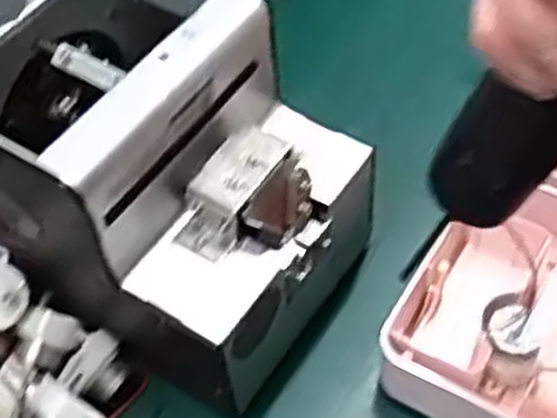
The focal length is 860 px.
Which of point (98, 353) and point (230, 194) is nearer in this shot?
point (230, 194)

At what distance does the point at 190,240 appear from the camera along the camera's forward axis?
1.243 ft

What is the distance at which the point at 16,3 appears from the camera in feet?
1.22

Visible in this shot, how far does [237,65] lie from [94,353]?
149 millimetres

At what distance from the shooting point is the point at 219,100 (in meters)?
0.38

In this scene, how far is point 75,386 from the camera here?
387mm

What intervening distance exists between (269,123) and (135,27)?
0.08 meters

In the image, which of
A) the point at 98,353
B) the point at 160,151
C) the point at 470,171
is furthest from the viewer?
the point at 98,353

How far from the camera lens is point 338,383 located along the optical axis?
0.42m

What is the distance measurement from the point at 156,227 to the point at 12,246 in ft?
0.26

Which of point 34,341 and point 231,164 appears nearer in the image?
point 231,164

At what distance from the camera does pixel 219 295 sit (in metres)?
0.36

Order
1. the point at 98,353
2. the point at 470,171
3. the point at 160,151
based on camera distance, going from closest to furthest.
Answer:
the point at 470,171, the point at 160,151, the point at 98,353

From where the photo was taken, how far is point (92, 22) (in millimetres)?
421

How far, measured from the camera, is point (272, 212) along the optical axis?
37.3 centimetres

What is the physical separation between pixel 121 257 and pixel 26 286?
69 millimetres

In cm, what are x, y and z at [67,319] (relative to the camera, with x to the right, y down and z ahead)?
(-10.1, 5.3, 41.6)

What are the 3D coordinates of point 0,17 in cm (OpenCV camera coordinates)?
(-11.7, -8.1, 36.8)

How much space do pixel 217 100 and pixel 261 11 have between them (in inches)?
1.70

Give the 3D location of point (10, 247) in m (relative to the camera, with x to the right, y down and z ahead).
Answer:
(-0.126, 0.018, 0.412)

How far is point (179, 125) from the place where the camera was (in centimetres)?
35.9

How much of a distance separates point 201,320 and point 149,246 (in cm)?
4.3

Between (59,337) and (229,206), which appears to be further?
(59,337)
